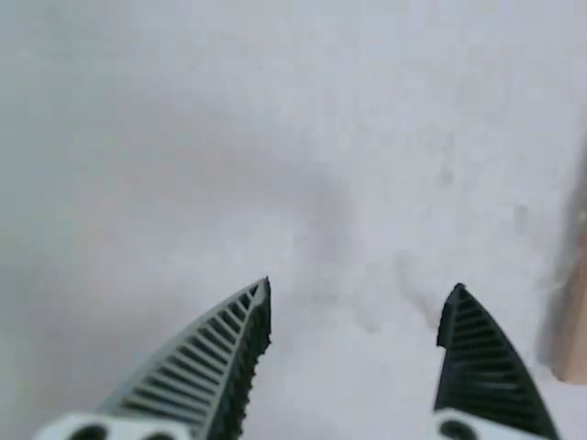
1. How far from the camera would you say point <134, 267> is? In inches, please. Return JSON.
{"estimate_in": 6.6}
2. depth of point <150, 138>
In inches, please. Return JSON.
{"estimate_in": 6.1}
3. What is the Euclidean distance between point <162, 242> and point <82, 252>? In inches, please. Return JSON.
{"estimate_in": 1.3}
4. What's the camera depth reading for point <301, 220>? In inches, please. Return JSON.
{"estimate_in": 6.2}
